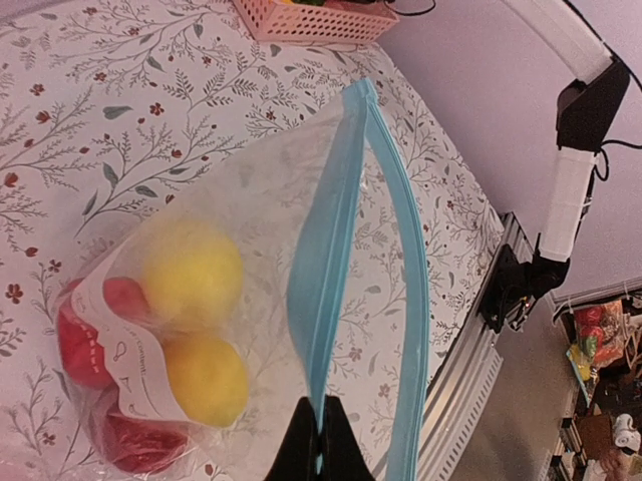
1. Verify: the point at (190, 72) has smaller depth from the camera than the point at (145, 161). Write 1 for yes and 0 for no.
0
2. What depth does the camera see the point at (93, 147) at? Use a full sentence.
In camera coordinates, the point at (93, 147) has a depth of 0.278 m.
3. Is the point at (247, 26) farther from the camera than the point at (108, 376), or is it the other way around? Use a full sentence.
Between the point at (247, 26) and the point at (108, 376), the more distant from the lens is the point at (247, 26).
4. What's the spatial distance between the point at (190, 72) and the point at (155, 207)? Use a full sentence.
The estimated distance from the point at (155, 207) to the point at (190, 72) is 0.184 m.
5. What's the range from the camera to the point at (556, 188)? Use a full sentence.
The distance between the lens and the point at (556, 188) is 0.390 m.
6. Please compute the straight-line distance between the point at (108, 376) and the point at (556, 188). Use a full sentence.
A string stretched from the point at (108, 376) to the point at (556, 188) would measure 0.538 m.
